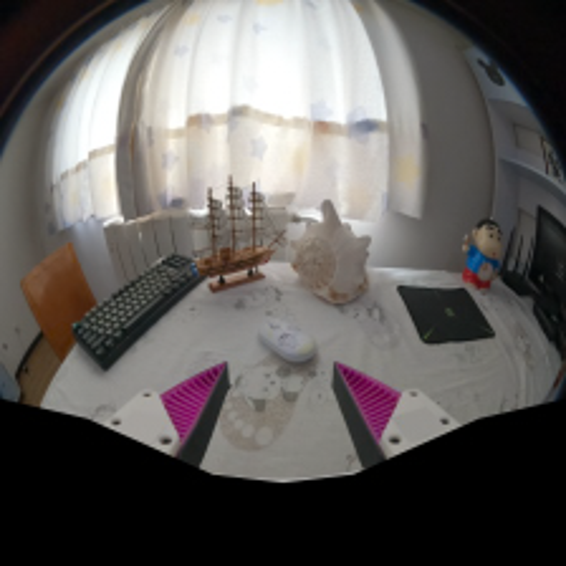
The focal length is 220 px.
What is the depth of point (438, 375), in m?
0.267
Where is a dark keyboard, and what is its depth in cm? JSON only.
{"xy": [107, 332], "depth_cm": 27.9}
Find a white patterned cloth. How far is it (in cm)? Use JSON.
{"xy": [301, 430], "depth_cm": 21.7}
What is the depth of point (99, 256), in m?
0.859
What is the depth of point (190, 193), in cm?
66.8
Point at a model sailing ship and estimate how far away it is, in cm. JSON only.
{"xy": [243, 264], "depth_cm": 46.9}
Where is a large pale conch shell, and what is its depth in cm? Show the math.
Pixel: (332, 261)
Edge pixels: (306, 231), (365, 286)
Apparent size = √((365 − 306)² + (286 − 231)²) = 81 px
Actual size ≈ 17.4 cm
Depth = focal length × actual size / apparent size = 220 × 17.4 / 81 = 47.3 cm
